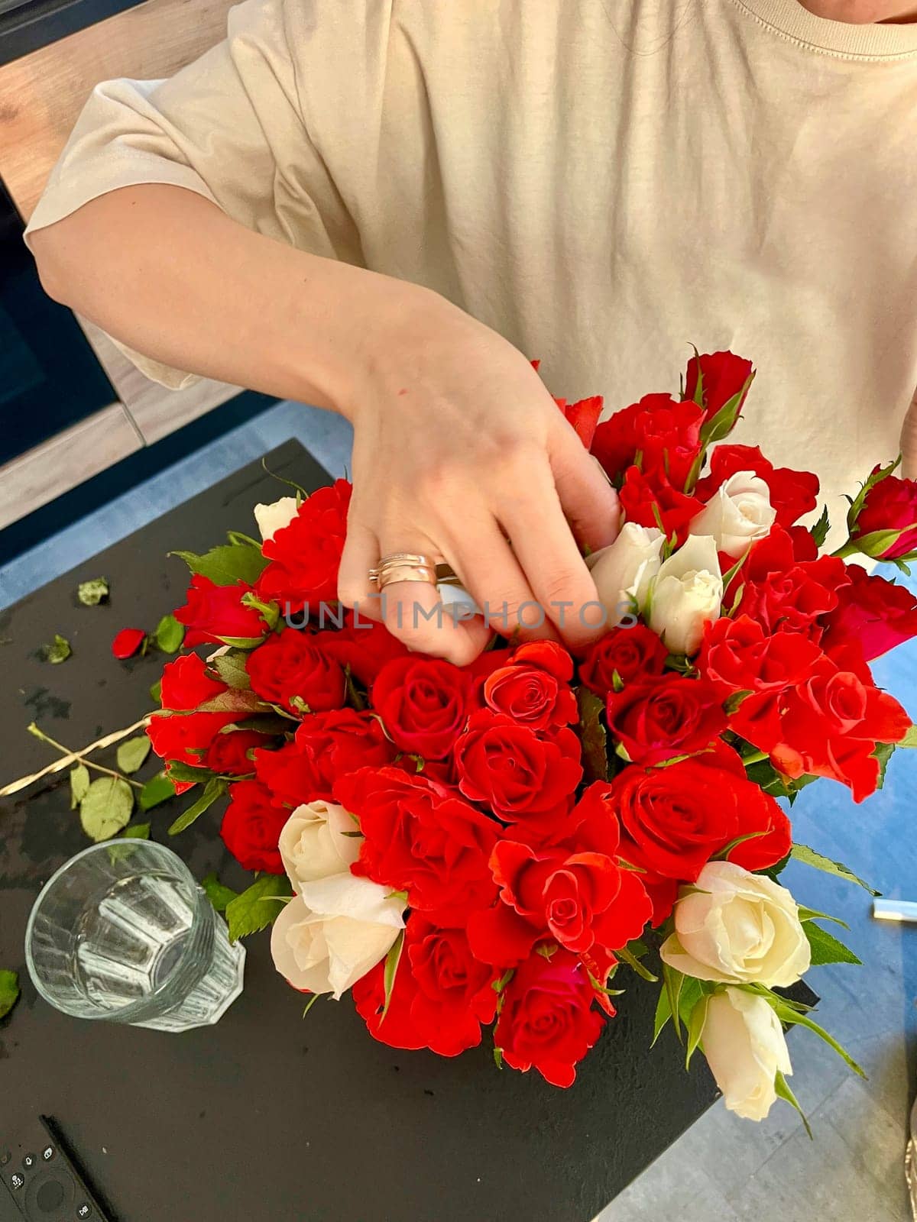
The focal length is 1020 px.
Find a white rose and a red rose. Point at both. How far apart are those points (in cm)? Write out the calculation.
White rose: pixel (737, 930), depth ≈ 29.4 cm
Red rose: pixel (556, 904), depth ≈ 28.4 cm
Difference in the image plane ≈ 5.4 cm
Depth difference = 29.4 - 28.4 = 1.0 cm
Straight-line distance = sqrt(difference in the image plane^2 + depth difference^2) = sqrt(5.4^2 + 1.0^2) = 5.5 cm
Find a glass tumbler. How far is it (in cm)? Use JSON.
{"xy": [131, 940], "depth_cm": 48.7}
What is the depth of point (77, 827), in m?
0.536
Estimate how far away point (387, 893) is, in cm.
31.1
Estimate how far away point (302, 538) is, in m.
0.359
